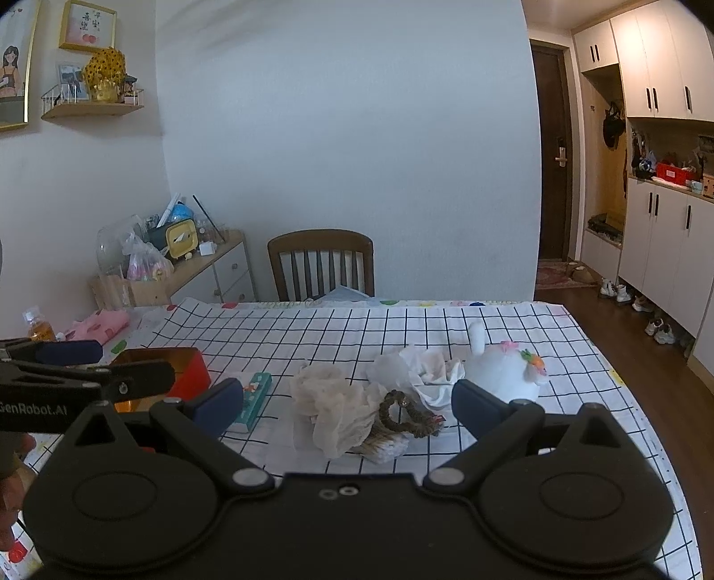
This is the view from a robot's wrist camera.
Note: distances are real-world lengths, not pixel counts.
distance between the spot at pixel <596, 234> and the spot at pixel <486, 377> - 283.4 cm.
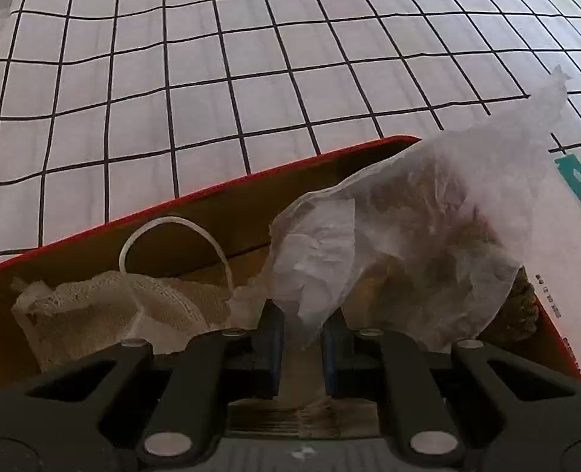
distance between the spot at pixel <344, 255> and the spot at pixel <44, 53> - 26.9 cm.
